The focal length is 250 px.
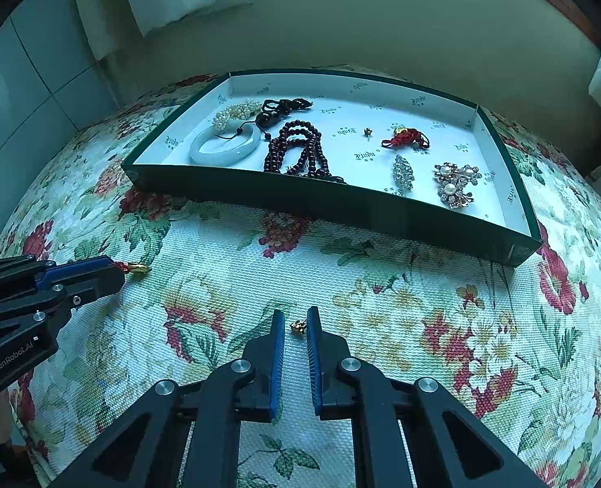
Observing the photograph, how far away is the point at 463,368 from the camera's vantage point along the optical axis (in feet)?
0.34

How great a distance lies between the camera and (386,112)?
24.9 cm

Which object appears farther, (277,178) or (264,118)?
(264,118)

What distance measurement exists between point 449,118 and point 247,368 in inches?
12.91

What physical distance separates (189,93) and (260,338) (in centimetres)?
49.3

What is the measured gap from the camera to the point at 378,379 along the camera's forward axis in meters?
0.06

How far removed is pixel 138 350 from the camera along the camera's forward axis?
0.393 ft

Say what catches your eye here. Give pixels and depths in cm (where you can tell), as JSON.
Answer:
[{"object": "white bangle", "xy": [223, 149]}, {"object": "tiny gold stud", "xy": [298, 327], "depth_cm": 12.3}, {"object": "green tray", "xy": [334, 204], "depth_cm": 14.8}]

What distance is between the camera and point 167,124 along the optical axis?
213 millimetres

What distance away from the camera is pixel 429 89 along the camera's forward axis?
0.23m

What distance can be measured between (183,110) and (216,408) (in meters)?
0.28

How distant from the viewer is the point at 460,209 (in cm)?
16.4

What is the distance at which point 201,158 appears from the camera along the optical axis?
202mm

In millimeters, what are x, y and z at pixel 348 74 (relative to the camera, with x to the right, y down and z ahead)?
(58, -206, 248)

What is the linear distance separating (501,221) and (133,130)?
0.47 m

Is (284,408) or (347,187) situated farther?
(347,187)

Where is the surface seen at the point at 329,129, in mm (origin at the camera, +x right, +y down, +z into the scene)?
(28, -113, 226)

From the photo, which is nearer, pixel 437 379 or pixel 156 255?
pixel 437 379
